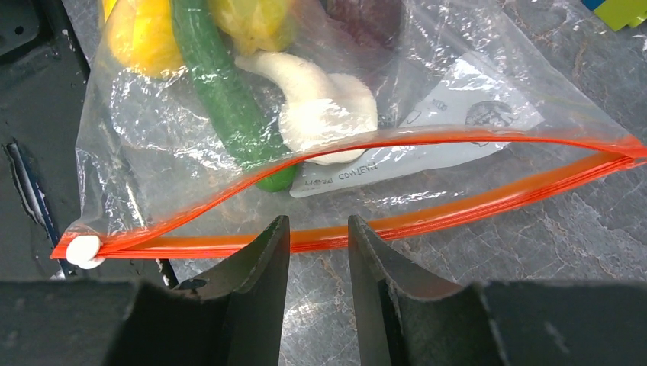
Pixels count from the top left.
Tell me the distance between the camera and the green cucumber located at x=229, y=99.
[A] 18 cm
[B] 32 cm
Answer:
A
Does the white slider located at x=83, y=250 measure wider than 4 cm across?
[A] Yes
[B] No
Answer:
B
For this image, determine the depth of the white slider located at x=83, y=250.
[A] 4 cm
[B] 2 cm
[C] 8 cm
[D] 16 cm
Answer:
D
How far is the green cucumber located at x=229, y=99 to the white slider located at x=83, y=250?
[A] 10 cm
[B] 18 cm
Answer:
A
